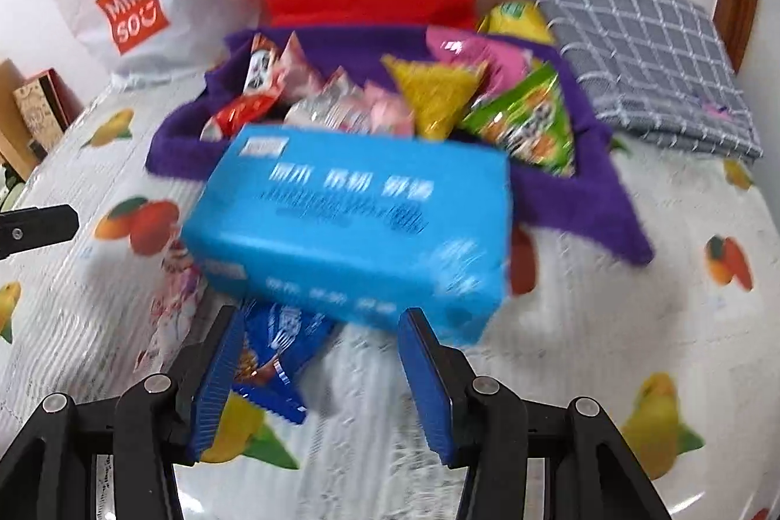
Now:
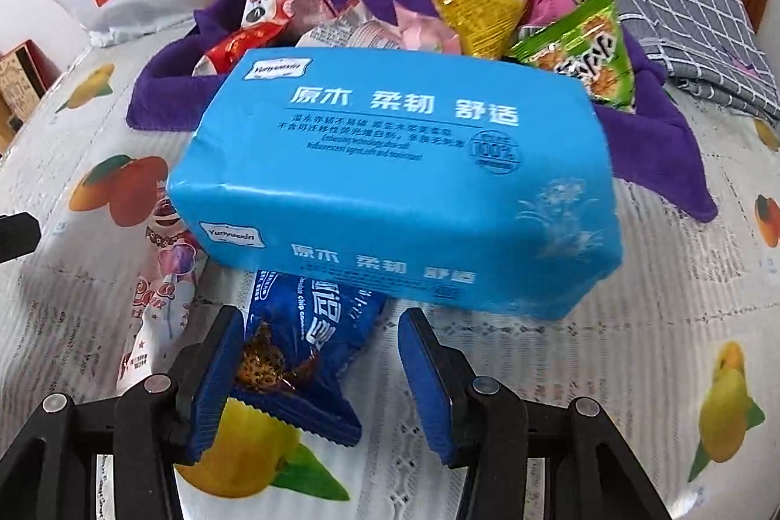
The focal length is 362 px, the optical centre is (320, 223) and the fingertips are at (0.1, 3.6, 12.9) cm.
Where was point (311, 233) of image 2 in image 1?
[280, 271]
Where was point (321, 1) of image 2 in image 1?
[311, 73]
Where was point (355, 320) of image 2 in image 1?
[310, 335]
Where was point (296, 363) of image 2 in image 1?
[264, 363]
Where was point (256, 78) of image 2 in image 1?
[247, 155]
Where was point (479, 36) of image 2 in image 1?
[433, 111]
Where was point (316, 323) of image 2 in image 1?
[280, 335]
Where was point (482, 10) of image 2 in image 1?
[436, 89]
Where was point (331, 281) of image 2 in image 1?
[296, 306]
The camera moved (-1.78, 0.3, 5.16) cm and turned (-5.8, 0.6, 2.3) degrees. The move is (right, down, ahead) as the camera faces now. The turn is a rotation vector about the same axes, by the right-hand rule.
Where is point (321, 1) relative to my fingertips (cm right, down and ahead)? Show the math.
In image 1: (311, 73)
Lens distortion: too large to triangulate
Depth by eye ≈ 21.7 cm
Right of the camera ≈ 0.1 cm
Down from the camera ≈ -15.4 cm
Offset = (right, down, depth) - fingertips = (0.1, -15.4, 21.7) - (0.1, 3.6, 12.9) = (0.0, -19.0, 8.8) cm
Would closing now pinch that exact spot? no
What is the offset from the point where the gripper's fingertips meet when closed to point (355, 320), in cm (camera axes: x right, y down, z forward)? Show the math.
In image 1: (310, 335)
Lens distortion: small
With the camera's turn undone = (310, 335) rotated by (5.8, -0.6, -2.3) degrees = (310, 296)
Disparity in x = 310 - 355 = -45 px
Pixels from centre = 310 - 320 = -10 px
Depth = (focal length × move right - pixels from centre × move ahead) / disparity = (362 × (-1.78) - (-10) × 5.16) / (-45) = (-644.36 - (-51.6)) / (-45) = -592.76 / (-45) = 13.2 cm
Right of the camera = (x - centre x) × depth / focal length = (355 - 320) × 13.2 / 362 = 1.3 cm
Down from the camera = (y - centre y) × depth / focal length = (320 - 223) × 13.2 / 362 = 3.5 cm
Offset = (right, down, depth) - fingertips = (1.3, 3.5, 13.2) - (0.1, 3.6, 12.9) = (1.2, -0.1, 0.3) cm
Would closing now pinch that exact spot? yes
